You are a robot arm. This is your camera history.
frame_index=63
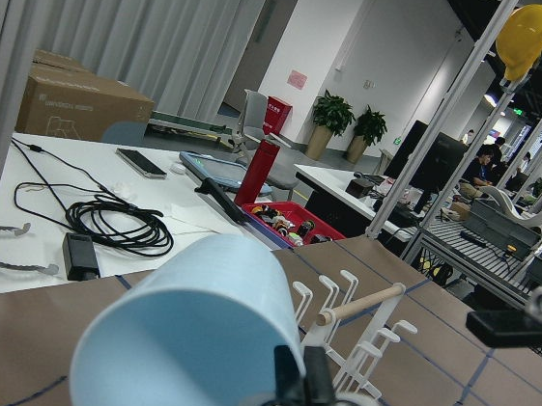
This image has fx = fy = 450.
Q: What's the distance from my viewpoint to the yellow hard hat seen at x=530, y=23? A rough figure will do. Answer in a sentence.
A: The depth is 1.6 meters.
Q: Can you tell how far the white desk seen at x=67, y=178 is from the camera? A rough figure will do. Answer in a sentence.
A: Its depth is about 1.1 meters.
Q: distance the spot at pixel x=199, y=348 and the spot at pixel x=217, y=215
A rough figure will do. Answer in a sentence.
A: It comes to 1.1 meters.
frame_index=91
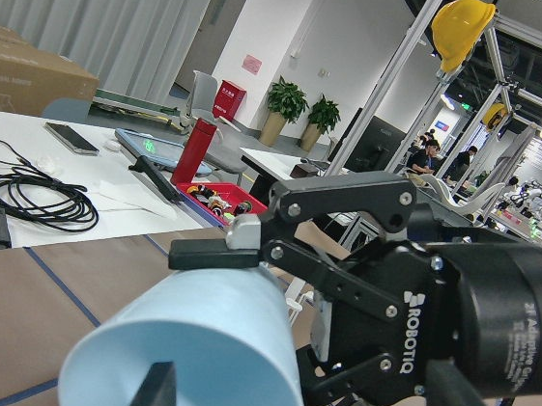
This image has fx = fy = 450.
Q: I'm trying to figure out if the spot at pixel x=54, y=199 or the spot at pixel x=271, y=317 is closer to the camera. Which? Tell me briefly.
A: Closer: the spot at pixel x=271, y=317
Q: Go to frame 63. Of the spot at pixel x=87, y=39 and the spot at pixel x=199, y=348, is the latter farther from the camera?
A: no
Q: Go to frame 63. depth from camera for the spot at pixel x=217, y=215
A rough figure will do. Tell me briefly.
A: Approximately 1.3 meters.
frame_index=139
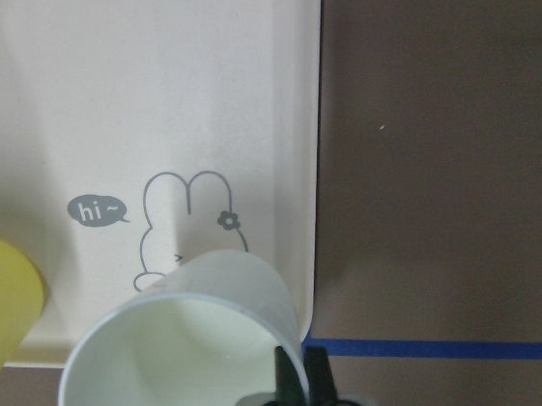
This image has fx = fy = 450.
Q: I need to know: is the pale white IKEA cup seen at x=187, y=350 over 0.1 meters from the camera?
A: yes
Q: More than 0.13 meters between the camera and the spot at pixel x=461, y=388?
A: yes
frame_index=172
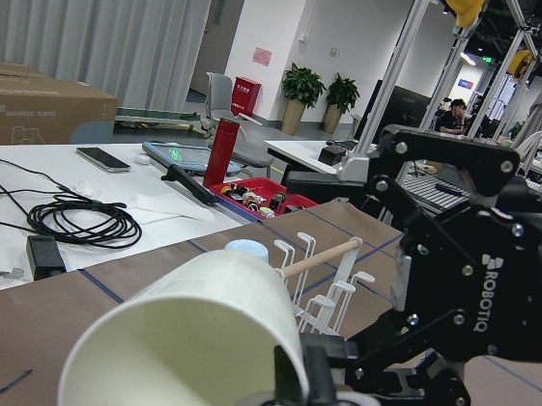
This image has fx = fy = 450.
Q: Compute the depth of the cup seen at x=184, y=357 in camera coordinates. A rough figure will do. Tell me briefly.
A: 0.2 meters, roughly.
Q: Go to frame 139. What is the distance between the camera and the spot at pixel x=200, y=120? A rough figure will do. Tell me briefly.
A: Depth: 0.2 meters.
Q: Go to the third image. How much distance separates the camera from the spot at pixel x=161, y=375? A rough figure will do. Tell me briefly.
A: 0.2 meters or so.
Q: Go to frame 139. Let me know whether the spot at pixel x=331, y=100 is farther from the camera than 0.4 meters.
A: no
